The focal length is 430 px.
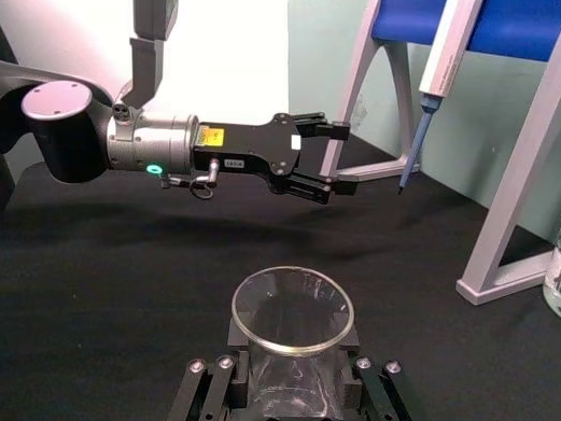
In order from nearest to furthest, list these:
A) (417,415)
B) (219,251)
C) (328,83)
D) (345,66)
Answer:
(417,415), (219,251), (345,66), (328,83)

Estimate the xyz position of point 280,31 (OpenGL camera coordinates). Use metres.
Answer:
(0.000, 0.453, -1.056)

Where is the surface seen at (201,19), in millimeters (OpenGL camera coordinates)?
(-187, 455, -989)

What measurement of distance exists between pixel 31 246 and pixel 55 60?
25.30 inches

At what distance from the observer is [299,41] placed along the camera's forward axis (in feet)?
3.31

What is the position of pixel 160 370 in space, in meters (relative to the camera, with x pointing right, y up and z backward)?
(-0.089, -0.119, -0.316)

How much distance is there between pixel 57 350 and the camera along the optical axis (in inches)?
13.14

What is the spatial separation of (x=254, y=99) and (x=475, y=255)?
33.49 inches

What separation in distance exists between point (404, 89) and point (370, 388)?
1.749 ft

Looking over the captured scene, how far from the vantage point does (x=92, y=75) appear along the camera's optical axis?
0.97m

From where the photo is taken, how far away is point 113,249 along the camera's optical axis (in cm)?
46.7

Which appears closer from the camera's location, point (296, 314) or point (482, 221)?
point (296, 314)

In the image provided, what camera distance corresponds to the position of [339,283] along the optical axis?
408 mm

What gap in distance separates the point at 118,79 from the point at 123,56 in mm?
55

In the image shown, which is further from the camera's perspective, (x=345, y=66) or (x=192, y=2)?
(x=192, y=2)

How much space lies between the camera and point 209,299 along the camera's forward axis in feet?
1.27

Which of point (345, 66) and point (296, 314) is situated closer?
point (296, 314)

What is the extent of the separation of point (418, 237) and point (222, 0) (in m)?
0.78

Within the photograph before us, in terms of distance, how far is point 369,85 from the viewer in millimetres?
758

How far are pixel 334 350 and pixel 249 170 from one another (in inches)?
10.35

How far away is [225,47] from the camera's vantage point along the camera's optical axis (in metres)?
1.03

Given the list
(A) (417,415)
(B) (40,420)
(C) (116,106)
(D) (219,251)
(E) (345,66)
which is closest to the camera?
(A) (417,415)

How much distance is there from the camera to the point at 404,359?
0.33 metres
